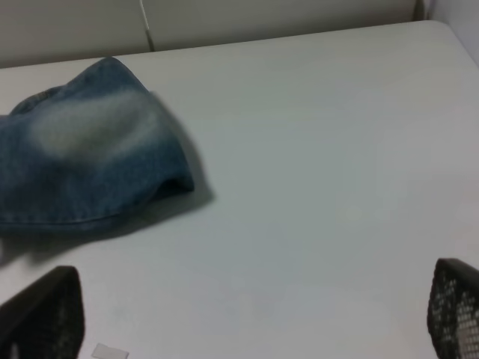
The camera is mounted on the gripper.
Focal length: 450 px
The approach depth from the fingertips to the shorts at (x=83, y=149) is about 36.3 cm.
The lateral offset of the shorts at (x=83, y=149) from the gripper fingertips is 16.8 cm left.
